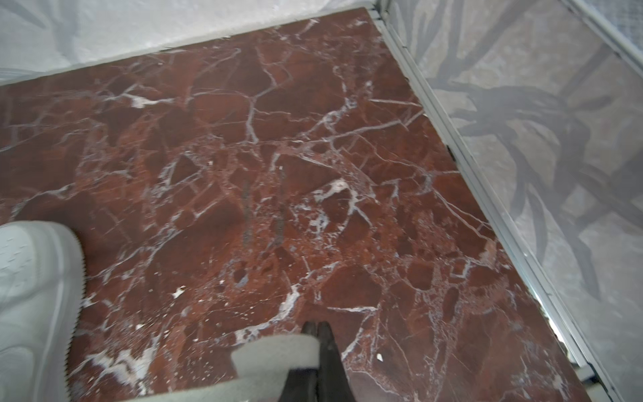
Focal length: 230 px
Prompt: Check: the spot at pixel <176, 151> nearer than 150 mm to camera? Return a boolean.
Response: false

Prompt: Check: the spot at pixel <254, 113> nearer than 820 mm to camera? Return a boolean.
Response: true

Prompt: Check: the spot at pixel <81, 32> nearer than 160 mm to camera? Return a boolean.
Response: false

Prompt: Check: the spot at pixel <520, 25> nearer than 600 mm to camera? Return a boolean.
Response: true

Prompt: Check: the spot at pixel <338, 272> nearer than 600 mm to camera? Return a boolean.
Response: true

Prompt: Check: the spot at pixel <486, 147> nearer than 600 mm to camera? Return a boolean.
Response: true

